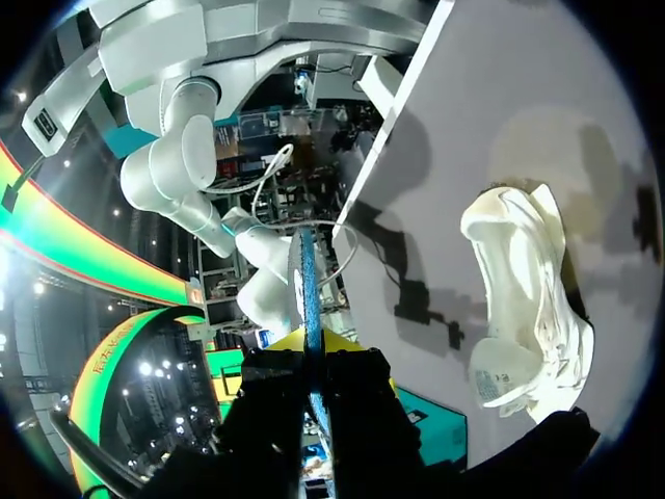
What distance separates the spot at x=377, y=363 from the camera, in centimetres? Reply in plain English.

Along the camera's viewing axis, the spot at x=377, y=363 is 8.2 cm out.

Please tell me the depth of the spot at x=352, y=171 as seen from the camera. I need it in centimetres. Reply in plain English.

From the viewpoint of this photo, the spot at x=352, y=171 is 230.9 cm away.

distance from the spot at x=348, y=122 to the spot at x=352, y=171, in centimetres? Reply in plain English.

Straight-line distance, the spot at x=348, y=122 to the spot at x=352, y=171: 56.0 cm.

